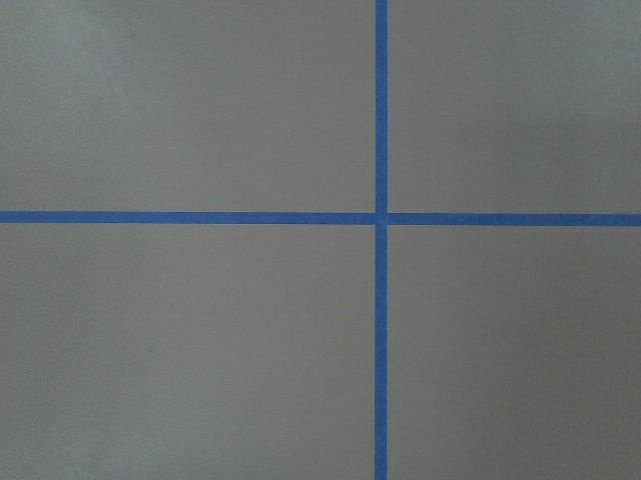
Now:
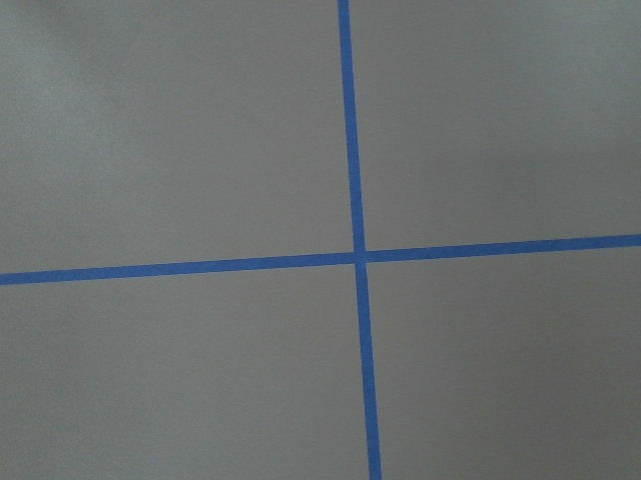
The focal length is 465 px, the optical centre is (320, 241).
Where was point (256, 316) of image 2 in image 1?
[270, 272]
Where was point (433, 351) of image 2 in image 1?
[449, 320]
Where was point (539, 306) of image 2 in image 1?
[562, 281]
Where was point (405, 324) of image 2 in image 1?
[422, 290]
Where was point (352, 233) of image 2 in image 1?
[374, 193]
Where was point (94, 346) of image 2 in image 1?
[102, 291]
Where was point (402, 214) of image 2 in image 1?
[428, 177]
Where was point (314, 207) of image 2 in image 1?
[337, 163]
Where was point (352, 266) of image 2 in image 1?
[372, 228]
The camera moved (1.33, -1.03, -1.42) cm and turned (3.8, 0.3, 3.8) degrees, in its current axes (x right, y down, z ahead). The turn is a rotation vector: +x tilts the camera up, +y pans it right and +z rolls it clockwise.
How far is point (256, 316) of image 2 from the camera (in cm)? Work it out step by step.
In image 1: (270, 272)
Lens distortion: small
Corrected for the turn = (270, 272) rotated by (-3.8, -0.3, -3.8) degrees = (270, 307)
Shift in x = 270 - 256 = 14 px
Pixels from centre = 270 - 320 = -50 px
Depth = (focal length * move right - pixels from centre * move ahead) / shift = (465 * 1.33 - (-50) * (-1.42)) / 14 = (618.45 - 71) / 14 = 547.45 / 14 = 39.1 cm
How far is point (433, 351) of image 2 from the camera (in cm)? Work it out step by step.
In image 1: (449, 320)
Lens distortion: small
Corrected for the turn = (449, 320) rotated by (-3.8, -0.3, -3.8) degrees = (454, 343)
Shift in x = 454 - 433 = 21 px
Pixels from centre = 454 - 320 = 134 px
Depth = (focal length * move right - pixels from centre * move ahead) / shift = (465 * 1.33 - 134 * (-1.42)) / 21 = (618.45 - (-190.28)) / 21 = 808.73 / 21 = 38.5 cm
